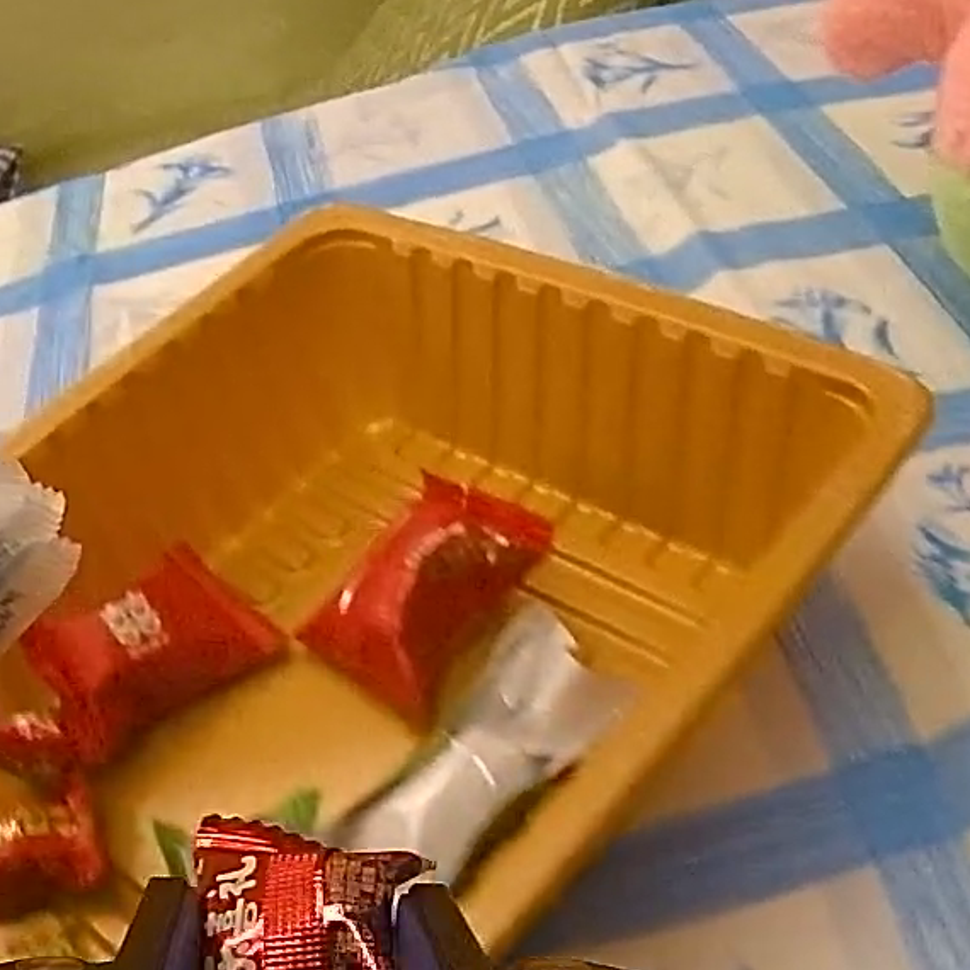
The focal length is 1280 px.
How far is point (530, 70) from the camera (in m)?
0.58
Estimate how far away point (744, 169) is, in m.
0.47
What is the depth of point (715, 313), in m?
0.32
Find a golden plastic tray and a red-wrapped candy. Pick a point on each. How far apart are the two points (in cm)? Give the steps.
Golden plastic tray: at (701, 456), depth: about 33.1 cm
Red-wrapped candy: at (455, 557), depth: about 32.6 cm
Offset across the image: about 7.4 cm
Depth offset = 33.1 - 32.6 = 0.5 cm
Total distance = sqrt(offset across the image^2 + depth offset^2) = sqrt(7.4^2 + 0.5^2) = 7.4 cm
